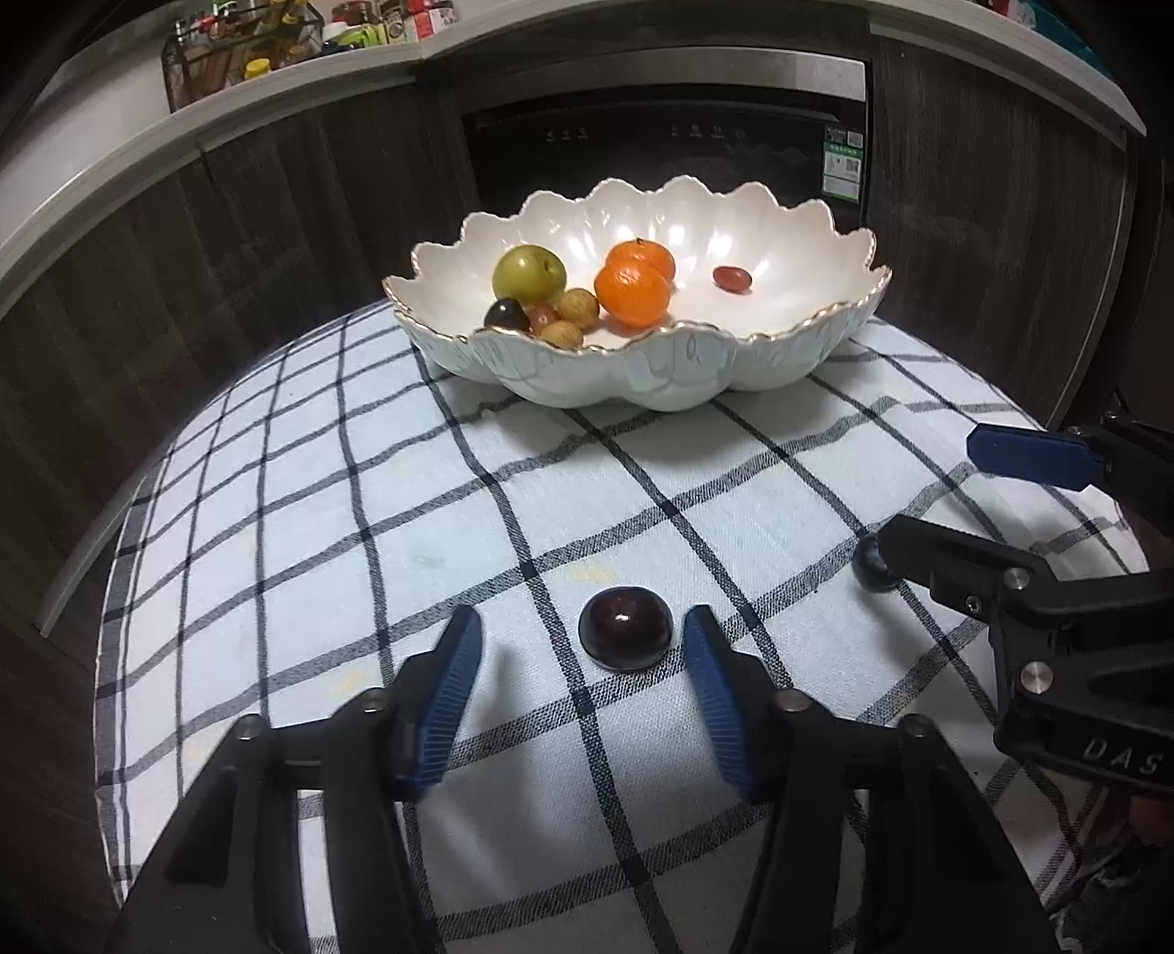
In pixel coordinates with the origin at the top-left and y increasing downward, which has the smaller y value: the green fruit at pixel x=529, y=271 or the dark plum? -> the green fruit
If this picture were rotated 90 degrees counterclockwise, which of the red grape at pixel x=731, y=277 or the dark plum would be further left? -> the red grape
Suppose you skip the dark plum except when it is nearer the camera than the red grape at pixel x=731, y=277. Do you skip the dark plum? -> no
